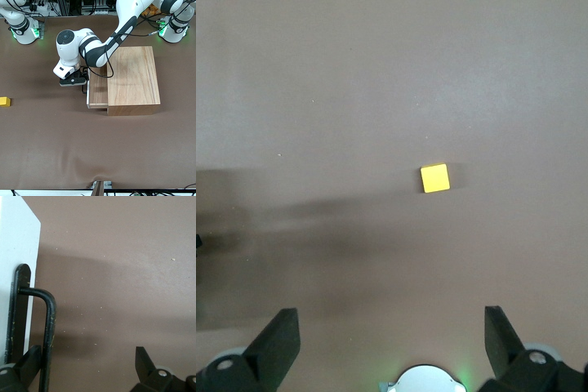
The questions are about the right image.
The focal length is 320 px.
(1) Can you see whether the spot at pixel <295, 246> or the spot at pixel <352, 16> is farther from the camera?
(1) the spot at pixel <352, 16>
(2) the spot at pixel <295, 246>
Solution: 2
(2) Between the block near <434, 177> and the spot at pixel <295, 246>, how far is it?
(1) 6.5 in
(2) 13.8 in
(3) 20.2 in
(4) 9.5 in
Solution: 2
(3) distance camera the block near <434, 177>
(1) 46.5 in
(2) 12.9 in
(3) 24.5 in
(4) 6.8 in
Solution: 3
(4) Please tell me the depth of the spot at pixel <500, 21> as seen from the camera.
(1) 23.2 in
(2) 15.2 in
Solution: 1
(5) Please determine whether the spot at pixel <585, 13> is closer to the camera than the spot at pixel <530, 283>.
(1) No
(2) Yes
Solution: 2
